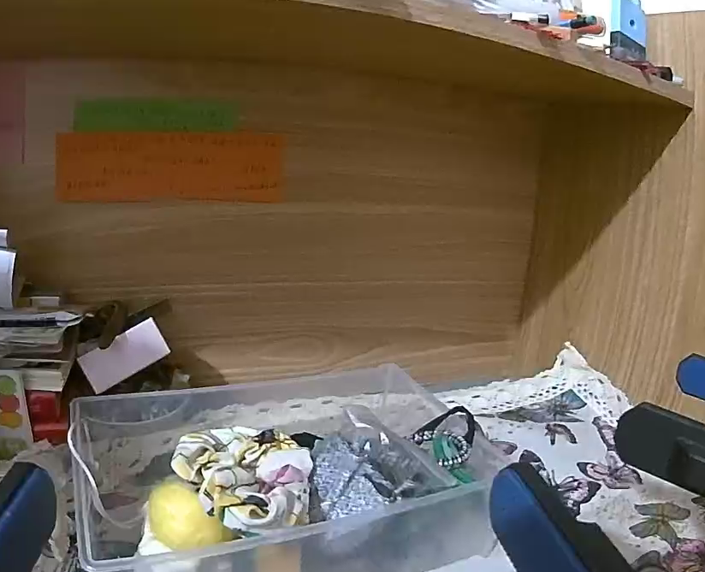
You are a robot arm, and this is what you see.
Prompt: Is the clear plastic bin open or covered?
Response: Open, with no lid on

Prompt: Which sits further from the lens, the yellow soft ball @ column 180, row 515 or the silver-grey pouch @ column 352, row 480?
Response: the silver-grey pouch

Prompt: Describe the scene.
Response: A clear plastic bin holding soft fabric items, a fluffy yellow ball and beaded pieces sits on a butterfly-print cloth with a lacy edge. Behind it is a wood-grain panel with colored paper notes, with a pile of papers and other items at the left. A shelf with small items runs across the top.

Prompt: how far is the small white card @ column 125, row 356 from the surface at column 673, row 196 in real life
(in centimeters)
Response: 51.6 centimetres

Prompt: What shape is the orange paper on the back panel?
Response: It is a wide, horizontal rectangle.

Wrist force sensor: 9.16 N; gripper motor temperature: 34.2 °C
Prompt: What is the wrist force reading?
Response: 9.16 N

